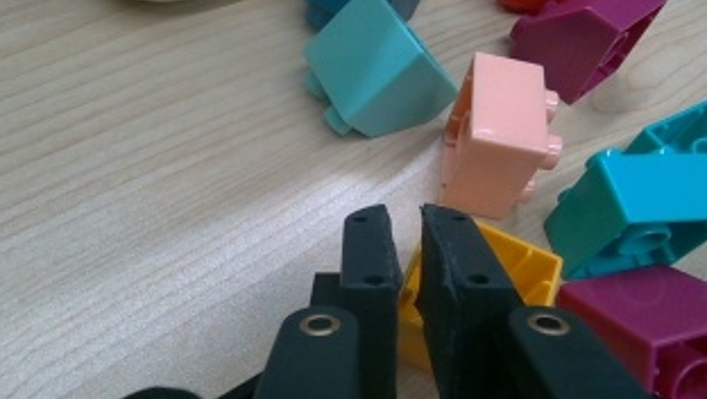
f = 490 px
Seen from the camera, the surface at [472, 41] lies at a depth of 7.3 inches.
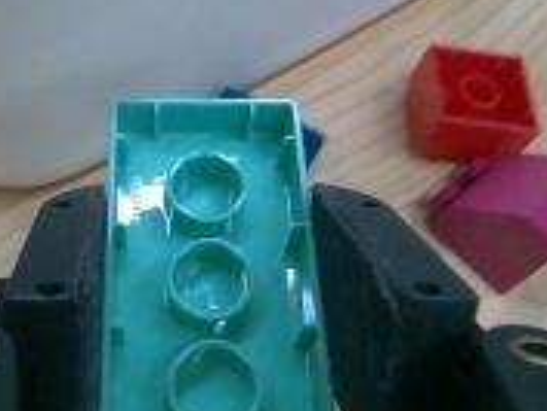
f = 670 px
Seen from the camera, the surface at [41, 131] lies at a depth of 6.4 inches.
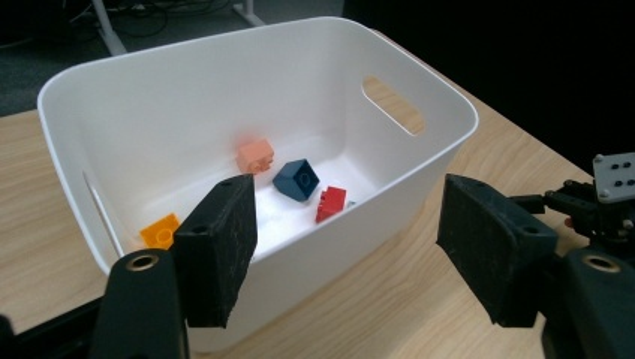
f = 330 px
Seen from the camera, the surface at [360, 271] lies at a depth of 12.1 inches.
